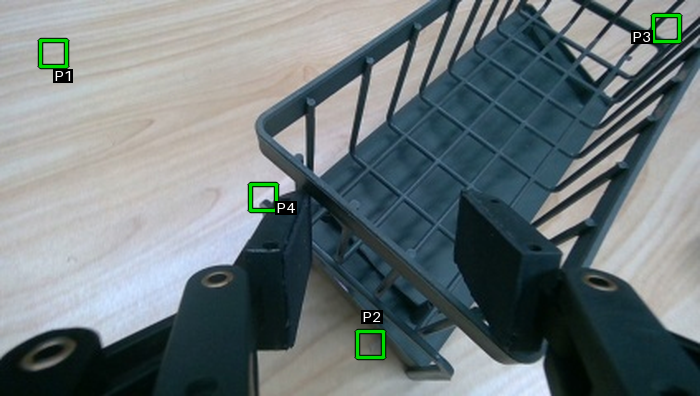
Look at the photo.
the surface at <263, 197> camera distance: 20.2 cm
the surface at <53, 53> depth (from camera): 23.2 cm
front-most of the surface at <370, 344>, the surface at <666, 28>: the surface at <370, 344>
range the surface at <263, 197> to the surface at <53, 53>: 17.5 cm
